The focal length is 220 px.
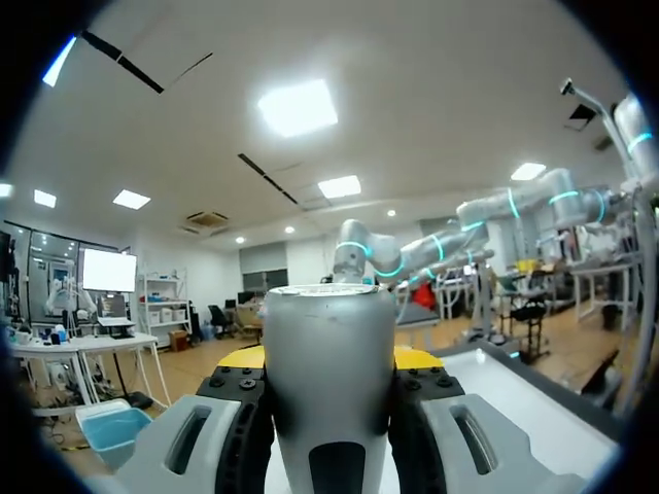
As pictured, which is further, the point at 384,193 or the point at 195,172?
the point at 384,193

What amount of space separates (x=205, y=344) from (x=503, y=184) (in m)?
7.199

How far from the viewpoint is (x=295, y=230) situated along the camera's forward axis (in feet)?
16.353

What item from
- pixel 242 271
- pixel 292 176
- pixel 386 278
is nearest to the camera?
pixel 386 278

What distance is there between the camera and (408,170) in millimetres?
2998

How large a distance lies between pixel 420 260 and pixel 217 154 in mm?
2421

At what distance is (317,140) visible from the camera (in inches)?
86.33

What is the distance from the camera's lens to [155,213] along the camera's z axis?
9.591 feet

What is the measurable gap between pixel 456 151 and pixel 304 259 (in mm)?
4093

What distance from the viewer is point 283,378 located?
69 mm

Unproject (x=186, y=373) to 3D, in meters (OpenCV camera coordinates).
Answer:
(-2.012, 1.616, 2.139)

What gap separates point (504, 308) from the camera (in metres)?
2.107

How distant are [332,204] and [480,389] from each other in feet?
12.762

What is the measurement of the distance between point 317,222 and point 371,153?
94.43 inches

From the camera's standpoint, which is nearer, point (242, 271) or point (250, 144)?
point (250, 144)

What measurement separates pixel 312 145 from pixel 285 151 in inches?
12.75

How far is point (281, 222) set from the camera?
4448mm

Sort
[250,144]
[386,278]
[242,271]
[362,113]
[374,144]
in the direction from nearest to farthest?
[386,278], [362,113], [250,144], [374,144], [242,271]

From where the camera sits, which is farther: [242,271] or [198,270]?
[242,271]

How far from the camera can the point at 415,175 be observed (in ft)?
10.377

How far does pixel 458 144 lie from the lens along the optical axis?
7.513 ft

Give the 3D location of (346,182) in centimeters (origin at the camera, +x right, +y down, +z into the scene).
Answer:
(18.5, -111.8, 326.0)

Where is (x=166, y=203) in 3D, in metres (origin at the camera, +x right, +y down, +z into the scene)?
(-2.774, -0.848, 2.736)
